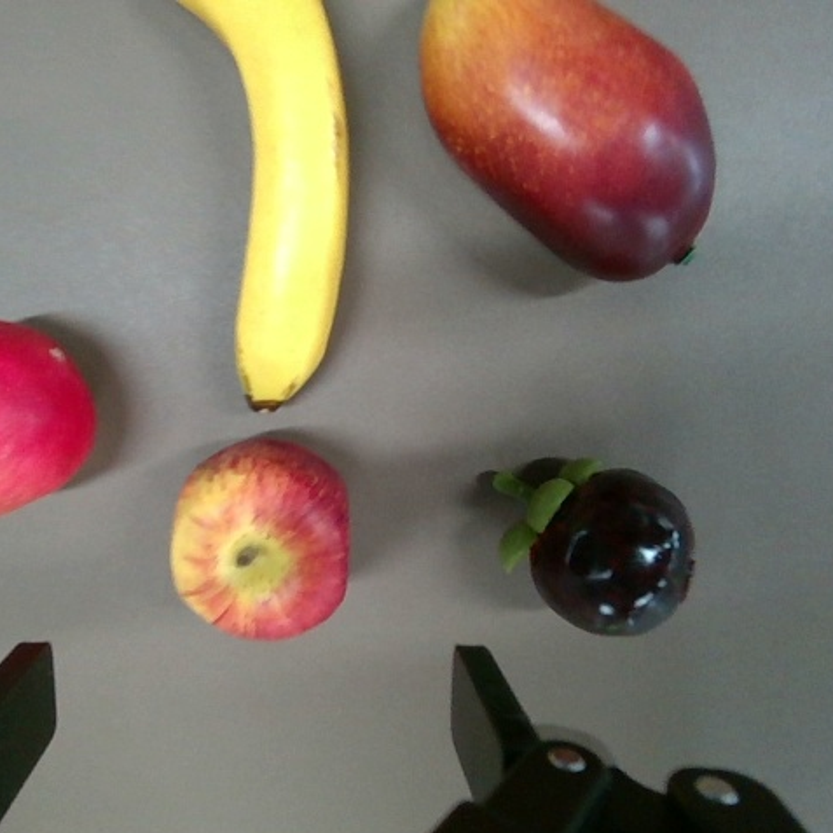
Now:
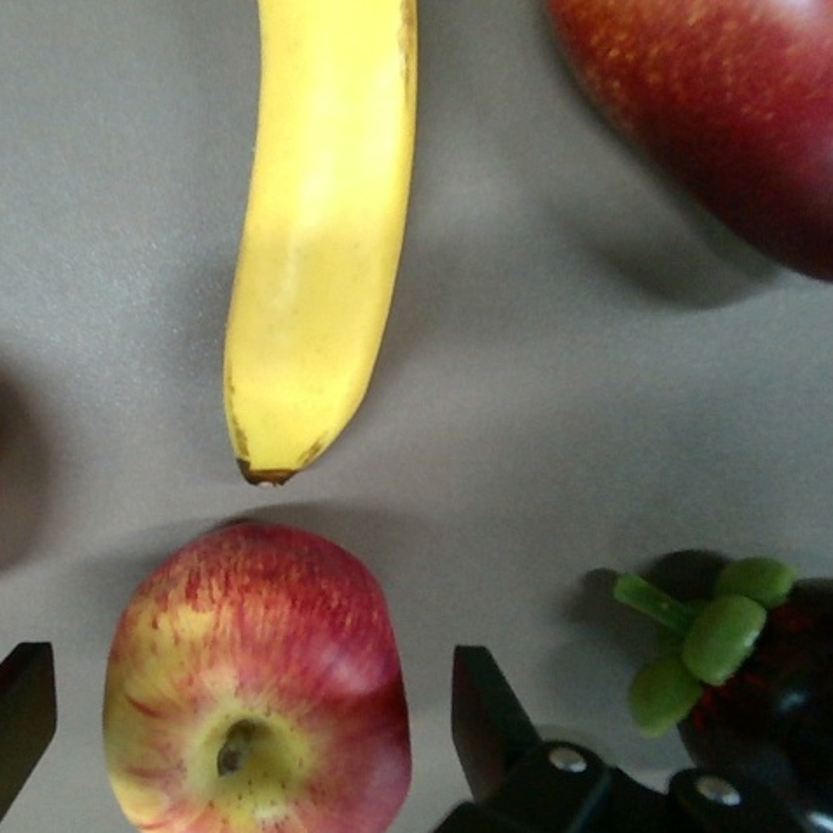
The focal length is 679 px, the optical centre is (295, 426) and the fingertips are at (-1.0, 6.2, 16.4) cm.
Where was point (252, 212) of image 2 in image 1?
[250, 244]
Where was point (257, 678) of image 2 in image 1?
[265, 514]
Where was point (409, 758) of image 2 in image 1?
[346, 574]
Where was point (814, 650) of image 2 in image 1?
[596, 507]
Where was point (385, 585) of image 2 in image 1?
[346, 481]
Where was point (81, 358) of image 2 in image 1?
[147, 334]
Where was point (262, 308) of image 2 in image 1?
[257, 300]
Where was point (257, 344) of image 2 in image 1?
[254, 323]
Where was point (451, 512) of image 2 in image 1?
[387, 434]
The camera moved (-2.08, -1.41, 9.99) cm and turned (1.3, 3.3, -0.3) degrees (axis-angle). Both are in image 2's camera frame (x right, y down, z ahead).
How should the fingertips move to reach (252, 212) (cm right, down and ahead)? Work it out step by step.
In image 1: (250, 244)
Lens distortion: small
Corrected for the turn = (250, 244) rotated by (-1.3, -3.3, 0.3) degrees = (212, 259)
Shift in y = 259 − 212 = 47 px
Pixels from centre = 259 − 426 = -167 px
Depth = (focal length × move down − pixels from centre × move ahead) ÷ shift = (679 × (-1.41) − (-167) × 9.99) ÷ 47 = (-957.39 − (-1668.33)) ÷ 47 = 710.94 ÷ 47 = 15.1 cm
Right of the camera = (x − centre x) × depth ÷ focal length = (252 − 295) × 15.1 ÷ 679 = -1.0 cm
Down from the camera = (y − centre y) × depth ÷ focal length = (212 − 426) × 15.1 ÷ 679 = -4.8 cm
From the fingertips = (right, down, depth) − fingertips = (-1.0, -4.8, 15.1) − (-1.0, 6.2, 16.4) = (0.0, -11.0, -1.3) cm
Would closing now pinch that exact spot? no
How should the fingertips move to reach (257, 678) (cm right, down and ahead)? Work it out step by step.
In image 1: (265, 514)
Lens distortion: small
Corrected for the turn = (265, 514) rotated by (-1.3, -3.3, 0.3) degrees = (225, 530)
Shift in y = 530 − 678 = -148 px
Pixels from centre = 530 − 426 = 104 px
Depth = (focal length × move down − pixels from centre × move ahead) ÷ shift = (679 × (-1.41) − 104 × 9.99) ÷ (-148) = (-957.39 − 1038.96) ÷ (-148) = -1996.35 ÷ (-148) = 13.5 cm
Right of the camera = (x − centre x) × depth ÷ focal length = (257 − 295) × 13.5 ÷ 679 = -0.8 cm
Down from the camera = (y − centre y) × depth ÷ focal length = (678 − 426) × 13.5 ÷ 679 = 5.0 cm
From the fingertips = (right, down, depth) − fingertips = (-0.8, 5.0, 13.5) − (-1.0, 6.2, 16.4) = (0.2, -1.2, -2.9) cm
Would closing now pinch that exact spot? maybe
